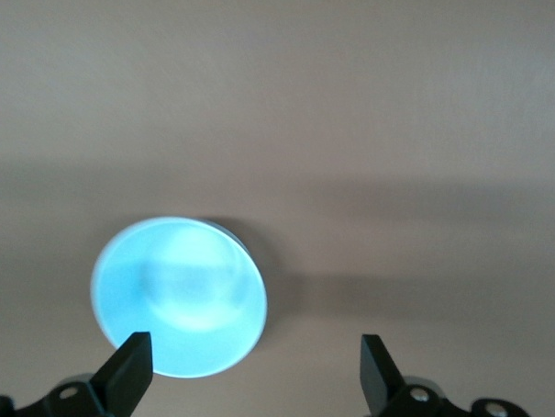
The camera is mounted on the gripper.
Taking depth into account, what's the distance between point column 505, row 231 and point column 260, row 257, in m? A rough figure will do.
0.19m

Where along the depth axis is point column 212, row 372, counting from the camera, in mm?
About 260mm.

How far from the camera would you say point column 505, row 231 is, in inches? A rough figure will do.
About 11in.

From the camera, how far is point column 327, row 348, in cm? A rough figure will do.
It's 30cm away.

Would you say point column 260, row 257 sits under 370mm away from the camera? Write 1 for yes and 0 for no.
1

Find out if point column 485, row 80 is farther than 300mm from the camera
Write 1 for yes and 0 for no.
0

